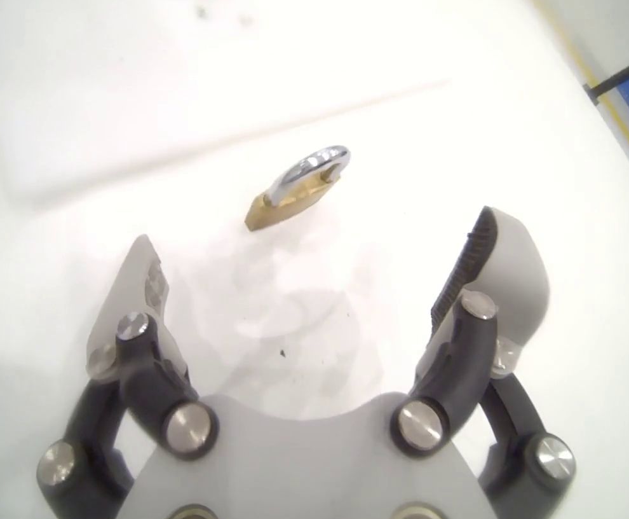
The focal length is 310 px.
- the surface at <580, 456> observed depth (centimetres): 21.8
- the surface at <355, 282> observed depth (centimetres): 18.1
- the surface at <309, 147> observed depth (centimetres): 18.4
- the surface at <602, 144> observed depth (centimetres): 30.1
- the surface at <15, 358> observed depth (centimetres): 12.5
